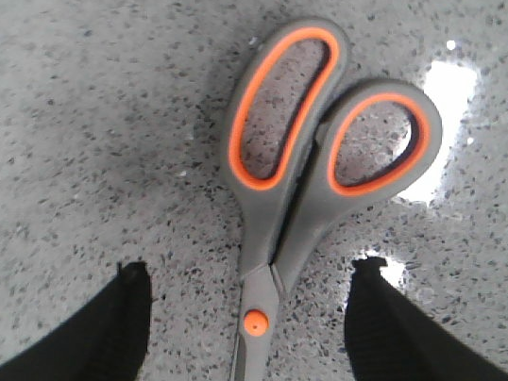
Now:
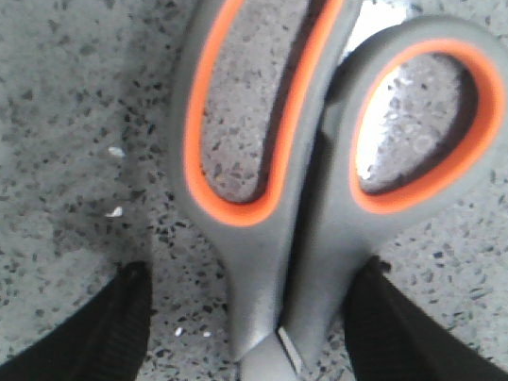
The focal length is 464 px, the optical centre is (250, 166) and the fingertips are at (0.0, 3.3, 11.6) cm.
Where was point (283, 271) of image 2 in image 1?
[279, 225]
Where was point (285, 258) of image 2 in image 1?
[282, 217]
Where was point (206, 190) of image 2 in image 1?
[239, 165]
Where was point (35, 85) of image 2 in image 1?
[150, 90]
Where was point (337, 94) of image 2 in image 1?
[327, 118]
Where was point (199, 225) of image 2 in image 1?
[231, 188]
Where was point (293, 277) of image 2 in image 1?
[285, 230]
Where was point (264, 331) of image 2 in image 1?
[262, 263]
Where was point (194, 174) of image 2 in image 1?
[234, 154]
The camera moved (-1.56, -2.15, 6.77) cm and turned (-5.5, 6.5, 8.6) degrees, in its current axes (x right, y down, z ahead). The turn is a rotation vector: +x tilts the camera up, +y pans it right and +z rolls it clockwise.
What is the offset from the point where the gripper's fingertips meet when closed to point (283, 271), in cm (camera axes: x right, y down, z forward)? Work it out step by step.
Match in image 1: (279, 225)
Lens distortion: small
Without the rotation = (279, 225) rotated by (5.5, -6.5, -8.6) degrees = (232, 179)
Parallax in y = 179 - 271 = -92 px
Pixels from centre = 179 - 166 = 13 px
Depth = (focal length * move down - pixels from centre * move ahead) / parallax = (464 * (-2.15) - 13 * 6.77) / (-92) = (-997.6 - 88.01) / (-92) = -1085.61 / (-92) = 11.8 cm
Right of the camera = (x - centre x) * depth / focal length = (283 - 250) * 11.8 / 464 = 0.8 cm
Down from the camera = (y - centre y) * depth / focal length = (271 - 166) * 11.8 / 464 = 2.7 cm
Offset = (right, down, depth) - fingertips = (0.8, 2.7, 11.8) - (0.0, 3.3, 11.6) = (0.8, -0.6, 0.2) cm
Between the fingers? yes
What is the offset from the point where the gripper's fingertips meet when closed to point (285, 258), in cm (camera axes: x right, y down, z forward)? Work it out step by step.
Match in image 1: (282, 217)
Lens distortion: small
Without the rotation = (282, 217) rotated by (5.5, -6.5, -8.6) degrees = (233, 171)
Parallax in y = 171 - 258 = -87 px
Pixels from centre = 171 - 166 = 5 px
Depth = (focal length * move down - pixels from centre * move ahead) / parallax = (464 * (-2.15) - 5 * 6.77) / (-87) = (-997.6 - 33.85) / (-87) = -1031.45 / (-87) = 11.9 cm
Right of the camera = (x - centre x) * depth / focal length = (285 - 250) * 11.9 / 464 = 0.9 cm
Down from the camera = (y - centre y) * depth / focal length = (258 - 166) * 11.9 / 464 = 2.4 cm
Offset = (right, down, depth) - fingertips = (0.9, 2.4, 11.9) - (0.0, 3.3, 11.6) = (0.9, -0.9, 0.3) cm
Between the fingers? yes
